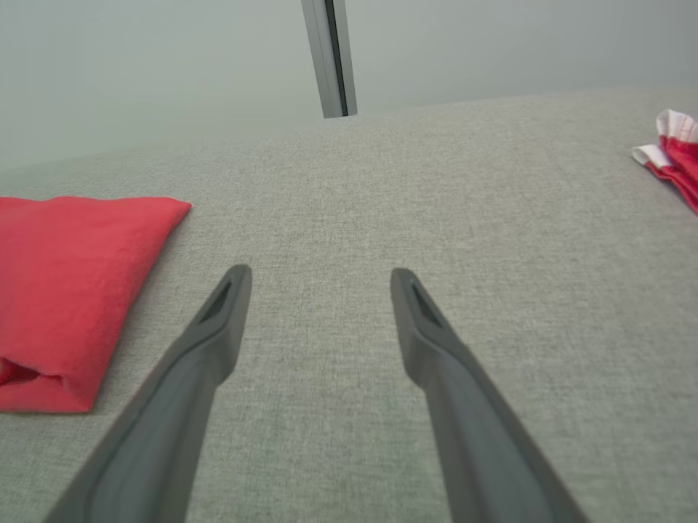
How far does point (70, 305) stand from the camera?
6.36 inches

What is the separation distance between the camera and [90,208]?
21.9 centimetres

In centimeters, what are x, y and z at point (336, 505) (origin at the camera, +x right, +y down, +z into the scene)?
(-0.5, 8.4, 12.2)

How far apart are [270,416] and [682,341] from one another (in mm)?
168

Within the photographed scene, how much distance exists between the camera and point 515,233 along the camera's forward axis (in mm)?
197

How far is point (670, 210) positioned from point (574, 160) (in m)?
0.065

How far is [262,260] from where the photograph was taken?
0.207m

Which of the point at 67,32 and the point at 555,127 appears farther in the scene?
the point at 67,32

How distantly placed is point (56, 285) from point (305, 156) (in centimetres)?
20.2

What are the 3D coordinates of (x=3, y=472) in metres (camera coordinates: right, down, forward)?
(-0.152, 0.094, 0.140)

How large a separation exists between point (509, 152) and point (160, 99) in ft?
2.176

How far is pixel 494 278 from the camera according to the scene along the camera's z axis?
177 mm

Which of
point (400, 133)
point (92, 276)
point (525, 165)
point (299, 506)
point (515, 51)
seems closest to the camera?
point (299, 506)

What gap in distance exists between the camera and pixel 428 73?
0.604m

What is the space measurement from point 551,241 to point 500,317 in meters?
0.059

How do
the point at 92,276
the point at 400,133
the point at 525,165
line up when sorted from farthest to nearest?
the point at 400,133 → the point at 525,165 → the point at 92,276

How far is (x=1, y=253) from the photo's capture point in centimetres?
18.1

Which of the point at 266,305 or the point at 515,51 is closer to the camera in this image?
the point at 266,305

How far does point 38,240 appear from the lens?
0.613 ft

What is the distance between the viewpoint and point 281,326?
0.562 feet

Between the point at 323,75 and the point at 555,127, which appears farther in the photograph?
the point at 323,75

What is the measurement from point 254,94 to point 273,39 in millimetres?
99

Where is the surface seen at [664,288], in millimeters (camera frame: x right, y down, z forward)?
(141, 12, 164)
